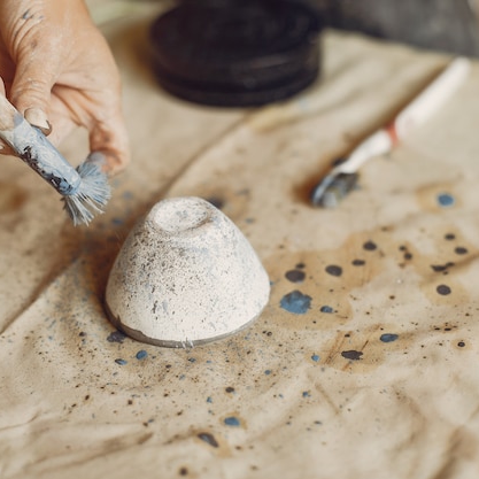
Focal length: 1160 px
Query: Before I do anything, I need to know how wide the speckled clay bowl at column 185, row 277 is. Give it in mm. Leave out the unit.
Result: 79
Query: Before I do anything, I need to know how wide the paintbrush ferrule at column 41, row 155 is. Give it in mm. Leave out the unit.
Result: 15
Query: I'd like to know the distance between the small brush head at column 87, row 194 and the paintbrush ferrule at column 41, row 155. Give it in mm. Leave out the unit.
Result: 38
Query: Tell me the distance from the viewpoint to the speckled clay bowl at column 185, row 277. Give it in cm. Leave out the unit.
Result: 57.4
